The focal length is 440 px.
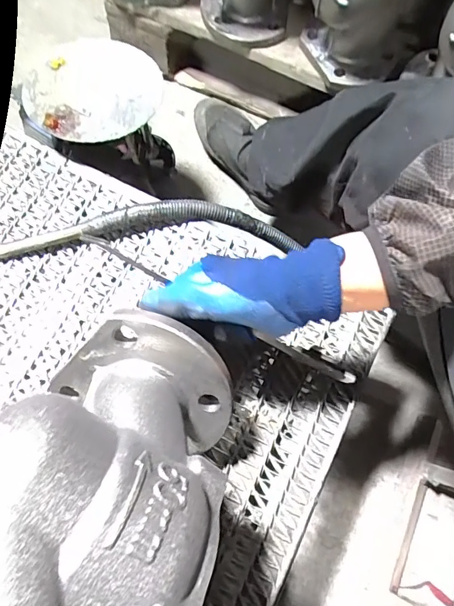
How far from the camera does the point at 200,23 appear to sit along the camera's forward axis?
0.722 metres

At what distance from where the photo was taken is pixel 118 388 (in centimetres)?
32.8

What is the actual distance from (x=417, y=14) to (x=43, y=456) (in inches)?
29.59

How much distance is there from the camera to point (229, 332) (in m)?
0.351

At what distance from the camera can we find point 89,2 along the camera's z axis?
920 mm

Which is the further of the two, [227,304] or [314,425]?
[314,425]

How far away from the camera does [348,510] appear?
0.607 m

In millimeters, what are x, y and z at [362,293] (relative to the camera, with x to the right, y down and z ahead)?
(96, -7, 307)

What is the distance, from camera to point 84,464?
0.232 metres

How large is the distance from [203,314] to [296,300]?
0.226ft

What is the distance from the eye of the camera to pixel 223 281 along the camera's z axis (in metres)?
0.317

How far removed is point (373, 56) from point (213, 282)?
0.613 m

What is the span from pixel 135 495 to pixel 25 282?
13.19 inches

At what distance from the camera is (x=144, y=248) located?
509 millimetres

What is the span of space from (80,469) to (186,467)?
8.0 centimetres

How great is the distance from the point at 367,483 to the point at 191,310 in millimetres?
448

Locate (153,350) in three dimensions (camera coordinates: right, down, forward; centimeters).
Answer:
(-5.8, 3.8, 34.5)

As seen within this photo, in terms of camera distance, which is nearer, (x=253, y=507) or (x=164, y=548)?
(x=164, y=548)

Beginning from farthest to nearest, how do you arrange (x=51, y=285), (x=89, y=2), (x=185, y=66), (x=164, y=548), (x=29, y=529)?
1. (x=89, y=2)
2. (x=185, y=66)
3. (x=51, y=285)
4. (x=164, y=548)
5. (x=29, y=529)

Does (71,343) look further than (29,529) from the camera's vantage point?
Yes

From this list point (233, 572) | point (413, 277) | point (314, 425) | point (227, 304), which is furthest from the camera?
point (314, 425)

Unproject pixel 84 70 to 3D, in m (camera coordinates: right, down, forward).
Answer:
(-0.179, -0.292, 0.547)

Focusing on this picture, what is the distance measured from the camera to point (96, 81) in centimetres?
53.9
